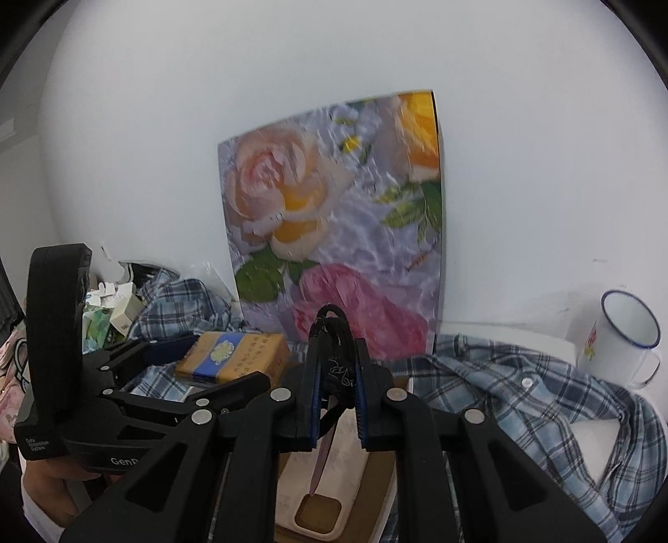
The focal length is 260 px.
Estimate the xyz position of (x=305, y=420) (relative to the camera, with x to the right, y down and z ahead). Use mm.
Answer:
(-8, 44, 70)

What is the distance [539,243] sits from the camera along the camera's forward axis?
22.9 centimetres

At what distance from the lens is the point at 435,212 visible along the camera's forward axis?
0.711ft

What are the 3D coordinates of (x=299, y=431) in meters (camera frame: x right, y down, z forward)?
(-0.010, 0.045, 0.065)

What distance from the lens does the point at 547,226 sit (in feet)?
0.706

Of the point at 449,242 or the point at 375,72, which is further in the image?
the point at 449,242

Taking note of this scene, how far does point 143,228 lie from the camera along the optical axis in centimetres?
49.8

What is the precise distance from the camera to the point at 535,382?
178 millimetres

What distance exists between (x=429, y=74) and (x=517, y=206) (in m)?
0.170

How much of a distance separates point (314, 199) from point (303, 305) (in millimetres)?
133

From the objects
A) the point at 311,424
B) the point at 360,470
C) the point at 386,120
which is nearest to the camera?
the point at 311,424

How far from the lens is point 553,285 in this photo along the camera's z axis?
0.243m

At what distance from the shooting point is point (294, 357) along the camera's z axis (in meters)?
0.312

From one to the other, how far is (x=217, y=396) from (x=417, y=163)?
0.770ft

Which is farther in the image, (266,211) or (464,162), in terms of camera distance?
(266,211)

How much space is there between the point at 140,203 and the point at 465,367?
2.268ft

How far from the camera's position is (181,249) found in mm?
463

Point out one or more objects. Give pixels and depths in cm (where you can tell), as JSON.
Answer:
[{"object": "plaid shirt", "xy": [522, 401], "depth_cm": 16.7}, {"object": "enamel mug", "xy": [622, 343]}]
